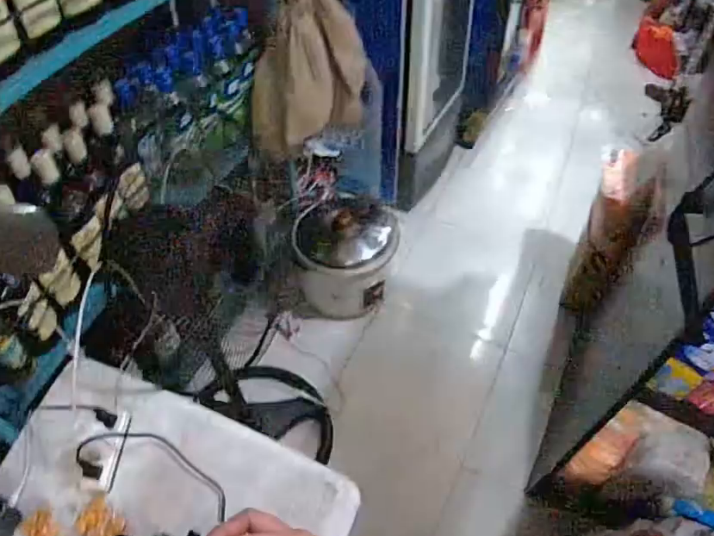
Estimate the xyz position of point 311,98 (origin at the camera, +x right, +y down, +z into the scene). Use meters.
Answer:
(-0.111, -0.427, 1.281)

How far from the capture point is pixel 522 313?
1634 millimetres

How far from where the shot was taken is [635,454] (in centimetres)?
94.6

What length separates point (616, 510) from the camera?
3.119ft

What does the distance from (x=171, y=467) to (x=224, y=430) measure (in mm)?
87

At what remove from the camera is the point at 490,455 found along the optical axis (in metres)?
1.35

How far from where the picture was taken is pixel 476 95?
1935mm

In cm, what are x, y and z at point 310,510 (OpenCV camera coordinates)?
(-5.3, 26.8, 54.6)

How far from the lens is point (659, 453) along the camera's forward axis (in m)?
0.92

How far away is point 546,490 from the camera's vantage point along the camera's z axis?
1.17 metres

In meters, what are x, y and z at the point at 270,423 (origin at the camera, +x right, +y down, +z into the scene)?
(-0.224, 0.396, 1.315)

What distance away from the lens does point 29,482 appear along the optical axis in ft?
1.83

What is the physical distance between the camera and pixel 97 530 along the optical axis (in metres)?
0.51
